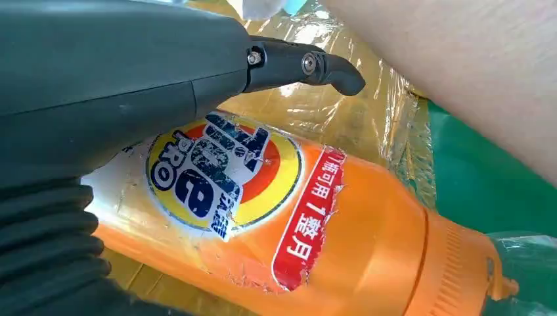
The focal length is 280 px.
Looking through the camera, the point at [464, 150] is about 214 millimetres away.
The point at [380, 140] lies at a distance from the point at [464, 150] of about 64 millimetres.
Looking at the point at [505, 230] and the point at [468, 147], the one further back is the point at [468, 147].
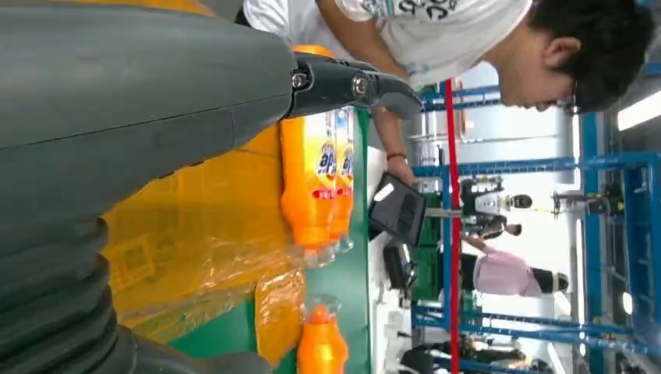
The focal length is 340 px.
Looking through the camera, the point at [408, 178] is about 955 millimetres away.
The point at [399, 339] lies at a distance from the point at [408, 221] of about 407 millimetres.
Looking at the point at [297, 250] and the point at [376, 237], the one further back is the point at [376, 237].
